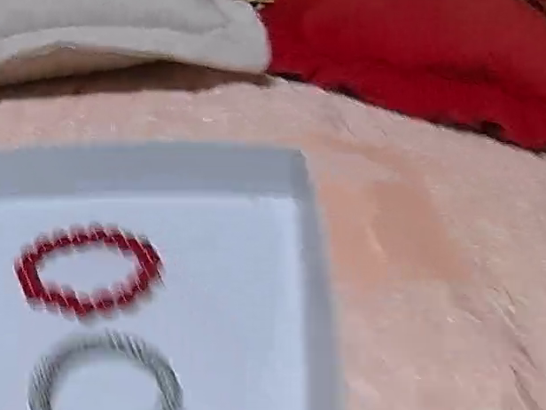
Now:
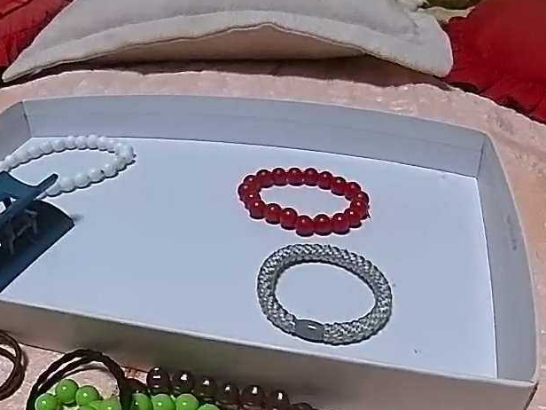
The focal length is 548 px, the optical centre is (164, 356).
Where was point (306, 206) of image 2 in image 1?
[88, 280]
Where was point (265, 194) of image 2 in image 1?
[44, 270]
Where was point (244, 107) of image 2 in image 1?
[25, 160]
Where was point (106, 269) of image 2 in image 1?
out of view
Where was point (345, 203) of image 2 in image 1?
[132, 269]
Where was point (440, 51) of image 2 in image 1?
[254, 46]
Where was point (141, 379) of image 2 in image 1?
out of view
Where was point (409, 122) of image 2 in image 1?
[207, 151]
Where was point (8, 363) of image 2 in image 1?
out of view
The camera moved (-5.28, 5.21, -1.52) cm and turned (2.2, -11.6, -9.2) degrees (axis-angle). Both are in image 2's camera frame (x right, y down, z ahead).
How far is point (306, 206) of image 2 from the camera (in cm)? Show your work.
In image 1: (88, 280)
Lens distortion: too large to triangulate
Estimated depth ≈ 28.0 cm
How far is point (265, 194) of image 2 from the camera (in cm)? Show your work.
In image 1: (44, 270)
Lens distortion: too large to triangulate
Estimated depth ≈ 29.2 cm
